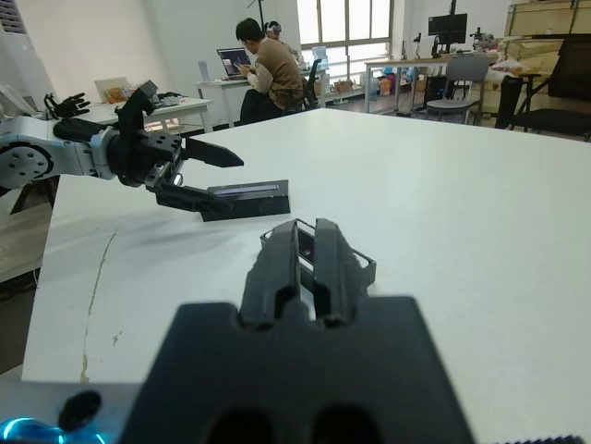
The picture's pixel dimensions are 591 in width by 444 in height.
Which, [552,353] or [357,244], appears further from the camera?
[357,244]

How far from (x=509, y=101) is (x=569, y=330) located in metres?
2.522

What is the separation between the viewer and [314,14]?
3812mm

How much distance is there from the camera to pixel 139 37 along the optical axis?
2.793m

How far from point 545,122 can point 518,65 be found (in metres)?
0.791

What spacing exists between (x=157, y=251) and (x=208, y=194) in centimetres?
8.5

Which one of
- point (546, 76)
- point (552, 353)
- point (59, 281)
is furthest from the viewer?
point (546, 76)

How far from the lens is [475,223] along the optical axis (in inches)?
11.88

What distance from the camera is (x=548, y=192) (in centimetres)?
35.2

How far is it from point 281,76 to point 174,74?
5.215 ft

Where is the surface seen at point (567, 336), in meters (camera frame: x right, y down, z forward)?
(0.173, 0.065, 0.176)

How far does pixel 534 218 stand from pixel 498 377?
0.225 metres

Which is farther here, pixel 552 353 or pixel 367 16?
pixel 367 16

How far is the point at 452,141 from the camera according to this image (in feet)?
1.910

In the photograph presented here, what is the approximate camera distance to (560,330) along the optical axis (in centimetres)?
18.0

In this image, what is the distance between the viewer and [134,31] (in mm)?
2752

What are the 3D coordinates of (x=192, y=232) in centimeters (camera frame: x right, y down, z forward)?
(-13.6, -0.6, 33.1)

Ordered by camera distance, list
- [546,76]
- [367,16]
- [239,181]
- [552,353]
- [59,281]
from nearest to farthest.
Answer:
[552,353] → [59,281] → [239,181] → [546,76] → [367,16]

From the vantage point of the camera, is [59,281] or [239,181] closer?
[59,281]

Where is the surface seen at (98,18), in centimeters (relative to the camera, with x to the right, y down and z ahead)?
(-200.7, -212.1, 256.7)

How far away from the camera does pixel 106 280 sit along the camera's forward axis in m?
0.263

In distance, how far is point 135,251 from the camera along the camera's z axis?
304mm

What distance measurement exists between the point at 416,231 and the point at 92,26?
3.753m
